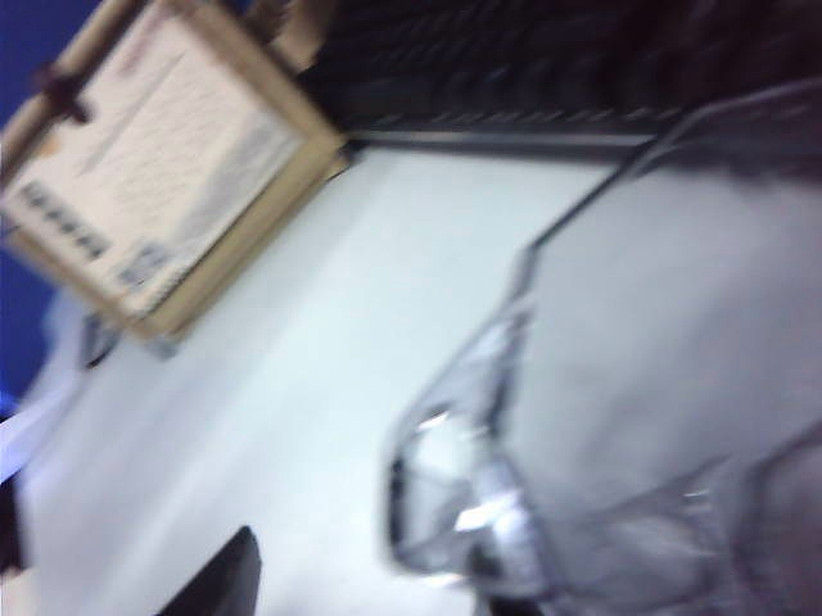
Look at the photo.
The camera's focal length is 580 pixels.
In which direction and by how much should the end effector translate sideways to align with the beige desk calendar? 17.2 cm left.
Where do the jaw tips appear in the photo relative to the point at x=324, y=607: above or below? Above.
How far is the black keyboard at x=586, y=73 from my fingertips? 17.8 cm.
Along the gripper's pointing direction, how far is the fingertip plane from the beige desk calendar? 28.8 cm.
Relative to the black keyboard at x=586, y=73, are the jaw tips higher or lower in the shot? Lower.
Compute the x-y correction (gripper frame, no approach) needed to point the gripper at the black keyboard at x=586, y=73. 6.5 cm right, 4.3 cm up.
